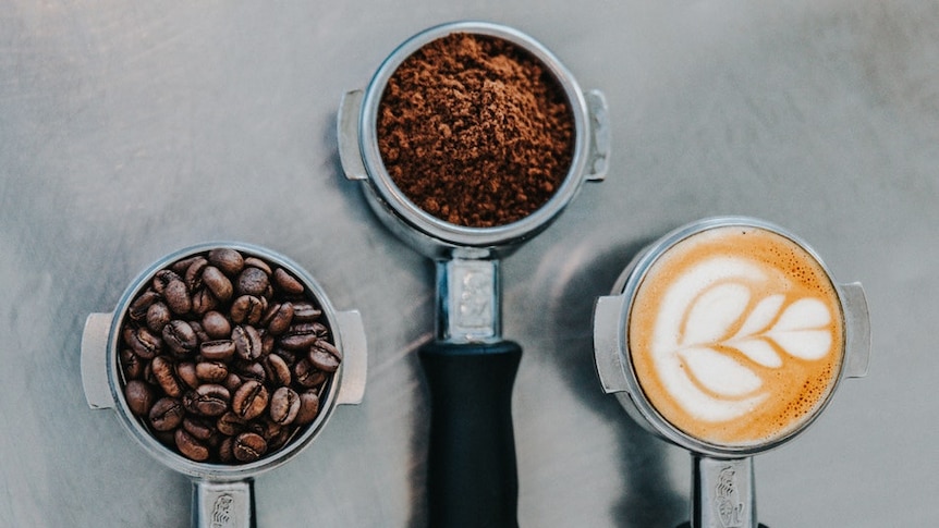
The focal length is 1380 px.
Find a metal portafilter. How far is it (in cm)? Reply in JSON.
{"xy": [468, 287], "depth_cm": 39.7}
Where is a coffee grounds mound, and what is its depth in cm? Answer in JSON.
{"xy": [475, 131], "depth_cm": 38.3}
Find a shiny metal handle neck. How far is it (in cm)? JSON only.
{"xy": [468, 301], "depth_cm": 39.7}
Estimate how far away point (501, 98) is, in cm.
38.6
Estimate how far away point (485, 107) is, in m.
0.384
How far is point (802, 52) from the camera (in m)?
0.441
